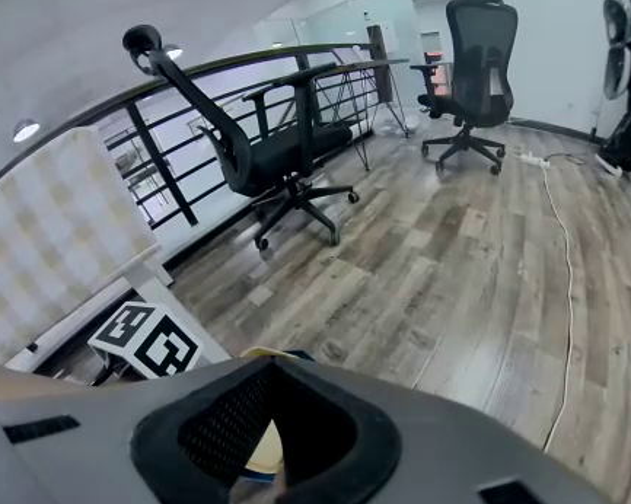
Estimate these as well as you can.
Q: Depth comparison between the point at (370, 139) and the point at (423, 217): which is farther?
A: the point at (370, 139)
B: the point at (423, 217)
A: A
Q: What's the depth of the point at (277, 204) in this frame?
A: 1283 millimeters
B: 615 millimeters
C: 2674 millimeters
A: A
Q: So how far away from us is the point at (209, 102) in this picture?
A: 289 millimeters
B: 617 millimeters
C: 1318 millimeters
A: B
Q: Tell me: the point at (239, 280) or the point at (379, 193), which is nearer the camera?
A: the point at (379, 193)
B: the point at (239, 280)
A: B
Q: i need the depth for the point at (248, 287)
A: 1905 millimeters
B: 945 millimeters
A: B
